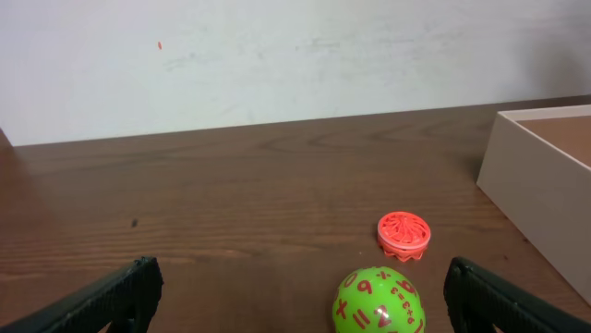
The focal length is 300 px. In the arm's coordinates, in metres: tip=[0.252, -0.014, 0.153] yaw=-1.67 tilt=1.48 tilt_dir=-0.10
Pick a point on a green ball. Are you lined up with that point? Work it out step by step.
Green ball: at (376, 305)
Where the gripper would land, going straight down: below the image
Error right in the image ≈ 0.046 m
Error up in the image ≈ 0.058 m
Image right, in the arm's axes = (cos(yaw), sin(yaw)) = (cos(-1.67), sin(-1.67)) = (-0.099, -0.995)
Image up, in the arm's axes = (-sin(yaw), cos(yaw)) = (0.995, -0.099)
Move = error right · image right + error up · image up = 0.046 · (-0.099, -0.995) + 0.058 · (0.995, -0.099) = (0.053, -0.052) m
Goal = tip + move = (0.252, -0.014) + (0.053, -0.052) = (0.305, -0.066) m
Distance to move = √(0.053² + (-0.052)²) = 0.074 m
Lined up (within 0.02 m)? 0.074 ≥ 0.02, so no
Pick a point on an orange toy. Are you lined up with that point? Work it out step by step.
Orange toy: at (403, 229)
Where the gripper would land, going straight down: below the image
Error right in the image ≈ 0.099 m
Error up in the image ≈ 0.164 m
Image right, in the arm's axes = (cos(yaw), sin(yaw)) = (cos(-1.67), sin(-1.67)) = (-0.099, -0.995)
Image up, in the arm's axes = (-sin(yaw), cos(yaw)) = (0.995, -0.099)
Move = error right · image right + error up · image up = 0.099 · (-0.099, -0.995) + 0.164 · (0.995, -0.099) = (0.153, -0.115) m
Goal = tip + move = (0.252, -0.014) + (0.153, -0.115) = (0.405, -0.129) m
Distance to move = √(0.153² + (-0.115)²) = 0.191 m
Lined up (within 0.02 m)? 0.191 ≥ 0.02, so no
